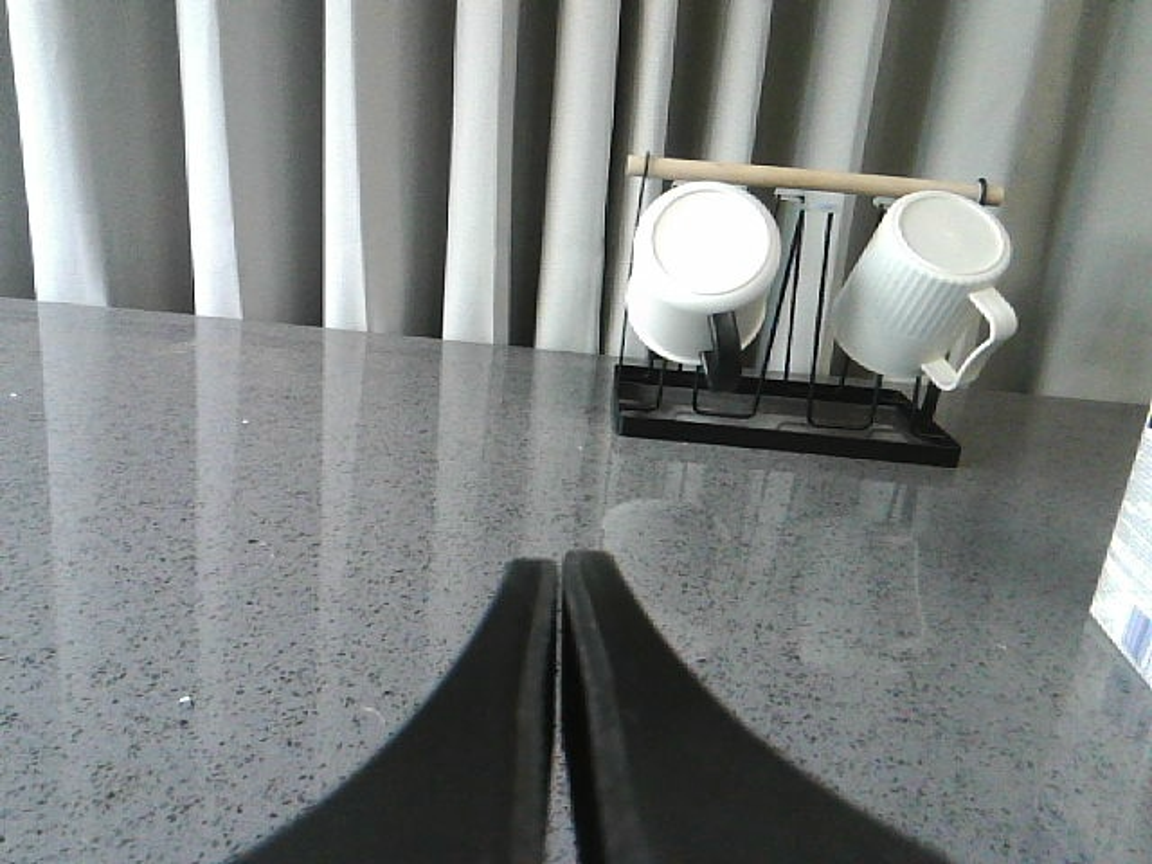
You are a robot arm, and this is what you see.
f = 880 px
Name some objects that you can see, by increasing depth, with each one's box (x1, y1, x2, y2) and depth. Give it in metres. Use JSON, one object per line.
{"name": "white mug", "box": [626, 182, 781, 365], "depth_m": 0.510}
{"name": "white mug", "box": [830, 191, 1017, 391], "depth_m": 0.512}
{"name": "black dish rack", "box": [612, 160, 961, 468], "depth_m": 0.613}

